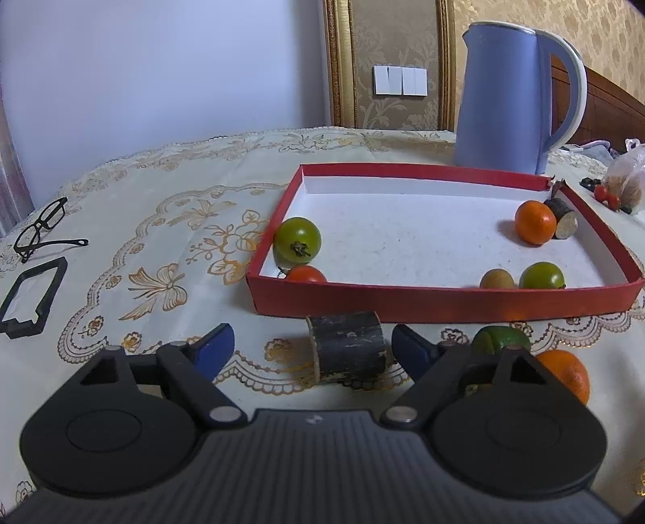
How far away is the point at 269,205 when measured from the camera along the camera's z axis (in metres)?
0.318

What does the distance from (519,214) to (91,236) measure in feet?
1.559

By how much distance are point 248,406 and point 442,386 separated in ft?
0.347

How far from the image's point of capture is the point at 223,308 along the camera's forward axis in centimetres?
19.6

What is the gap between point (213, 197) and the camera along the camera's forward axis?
0.348 m

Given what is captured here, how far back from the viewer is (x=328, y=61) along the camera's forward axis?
2.324 feet

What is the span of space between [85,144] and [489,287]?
1167 mm

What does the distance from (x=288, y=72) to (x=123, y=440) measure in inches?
37.38

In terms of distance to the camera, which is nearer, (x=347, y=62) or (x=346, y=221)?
(x=346, y=221)

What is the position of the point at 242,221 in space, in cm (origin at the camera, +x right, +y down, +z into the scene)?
(-7.2, -3.4, 29.3)

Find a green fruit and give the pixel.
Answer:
(500,341)

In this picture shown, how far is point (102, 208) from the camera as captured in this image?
1.212 ft

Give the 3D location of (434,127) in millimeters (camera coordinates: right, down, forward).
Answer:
(386, -410, 851)

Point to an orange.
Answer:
[564, 373]

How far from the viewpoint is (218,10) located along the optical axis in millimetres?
639

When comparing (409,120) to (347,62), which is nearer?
(347,62)

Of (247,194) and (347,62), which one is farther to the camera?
(347,62)

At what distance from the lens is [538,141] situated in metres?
0.301

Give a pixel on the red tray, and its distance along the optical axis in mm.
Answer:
[444,300], 156 mm

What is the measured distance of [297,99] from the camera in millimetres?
838
